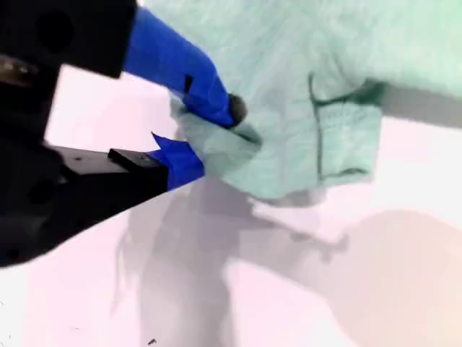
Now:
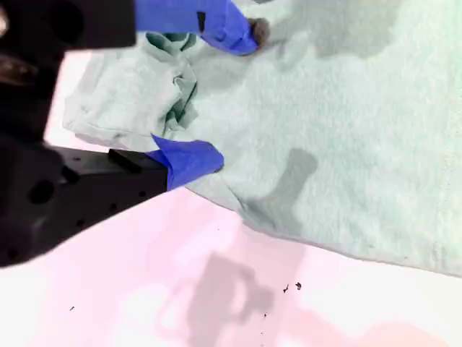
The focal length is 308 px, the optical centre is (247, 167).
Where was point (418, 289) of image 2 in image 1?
out of view
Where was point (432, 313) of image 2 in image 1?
out of view
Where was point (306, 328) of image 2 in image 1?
out of view
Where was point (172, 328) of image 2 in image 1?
out of view
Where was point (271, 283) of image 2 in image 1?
out of view
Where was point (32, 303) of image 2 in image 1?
[90, 331]
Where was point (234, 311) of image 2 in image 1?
out of view
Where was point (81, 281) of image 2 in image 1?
[178, 327]
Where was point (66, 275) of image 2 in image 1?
[148, 306]
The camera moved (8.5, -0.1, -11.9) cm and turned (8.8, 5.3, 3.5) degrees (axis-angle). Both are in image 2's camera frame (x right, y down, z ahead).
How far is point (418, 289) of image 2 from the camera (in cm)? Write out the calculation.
In image 1: out of view, so can't triangulate
Depth: about 12.3 cm
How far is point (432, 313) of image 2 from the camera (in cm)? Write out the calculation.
In image 1: out of view, so can't triangulate
Depth: about 11.9 cm
